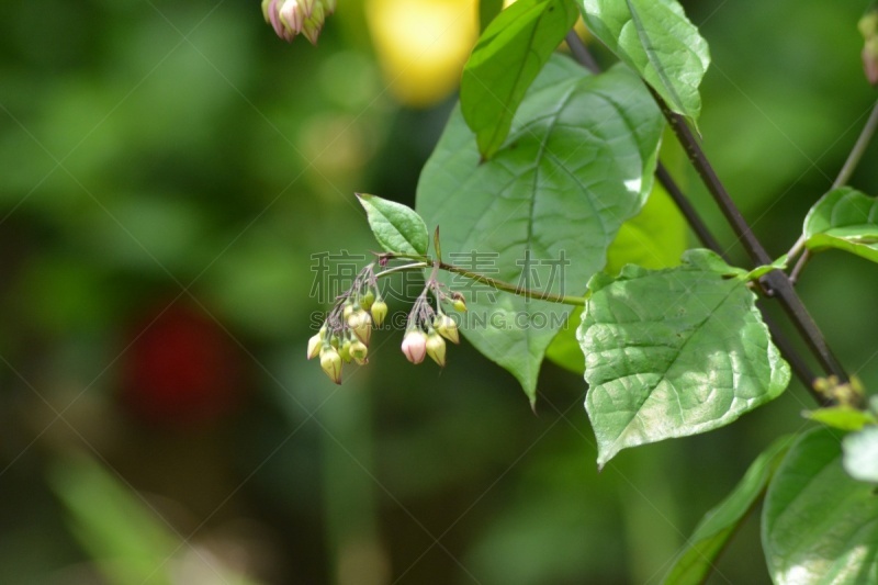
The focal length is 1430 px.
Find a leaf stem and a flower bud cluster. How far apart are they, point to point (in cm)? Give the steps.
Leaf stem: pixel (480, 279), depth ~ 45.0 cm
Flower bud cluster: pixel (373, 313), depth ~ 43.9 cm
Offset across the image ~ 3.5 cm
Depth offset = 45.0 - 43.9 = 1.1 cm
Distance = sqrt(offset across the image**2 + depth offset**2) = sqrt(3.5**2 + 1.1**2) = 3.7 cm
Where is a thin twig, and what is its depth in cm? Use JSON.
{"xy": [716, 248], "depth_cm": 49.5}
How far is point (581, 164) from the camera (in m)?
0.481
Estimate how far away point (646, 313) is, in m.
0.426
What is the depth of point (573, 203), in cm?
47.2
